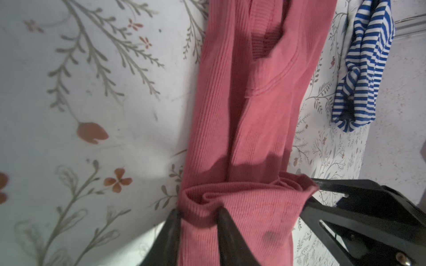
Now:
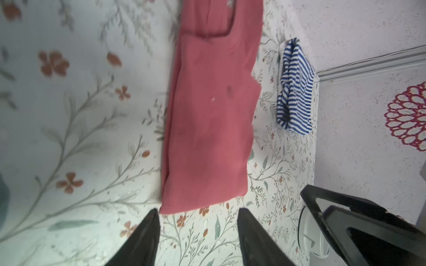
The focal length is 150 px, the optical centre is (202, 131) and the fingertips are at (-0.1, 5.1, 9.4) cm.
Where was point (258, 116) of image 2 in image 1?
[309, 123]
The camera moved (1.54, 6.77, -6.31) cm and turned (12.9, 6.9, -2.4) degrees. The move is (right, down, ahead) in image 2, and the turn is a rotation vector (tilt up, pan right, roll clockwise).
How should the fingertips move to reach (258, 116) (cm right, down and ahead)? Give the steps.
Match in image 1: (309, 123)
Lens distortion: small
With the camera's turn undone = (309, 123) rotated by (-12.9, -6.9, 2.4) degrees = (285, 160)
Disparity in y = 160 - 116 = 44 px
Pixels from centre = 160 - 131 = 29 px
Depth = (focal length · move down - pixels from centre · move ahead) / disparity = (150 · 6.77 - 29 · (-6.31)) / 44 = (1015.5 - (-182.99)) / 44 = 1198.49 / 44 = 27.2 cm
Right of the camera = (x - centre x) · depth / focal length = (258 - 202) · 27.2 / 150 = 10.2 cm
Down from the camera = (y - centre y) · depth / focal length = (116 - 131) · 27.2 / 150 = -2.7 cm
Offset = (right, down, depth) - fingertips = (10.2, -2.7, 27.2) - (-0.1, 5.1, 9.4) = (10.3, -7.8, 17.8) cm
Between the fingers? no
